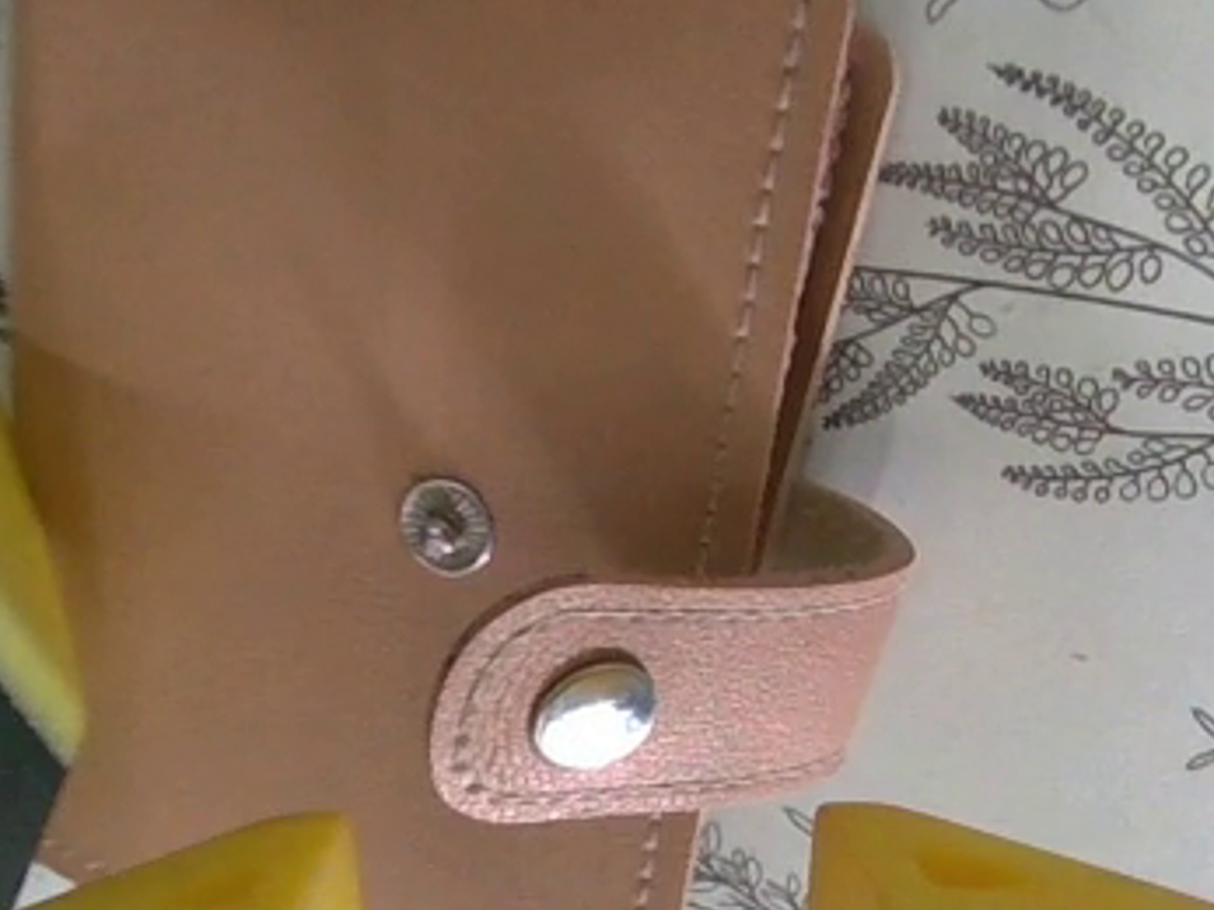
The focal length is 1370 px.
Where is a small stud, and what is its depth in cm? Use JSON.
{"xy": [449, 526], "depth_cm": 12.2}
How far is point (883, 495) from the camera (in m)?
0.125
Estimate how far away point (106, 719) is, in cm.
14.1
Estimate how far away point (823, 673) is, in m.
0.114
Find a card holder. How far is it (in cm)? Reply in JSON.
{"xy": [404, 323], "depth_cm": 11.9}
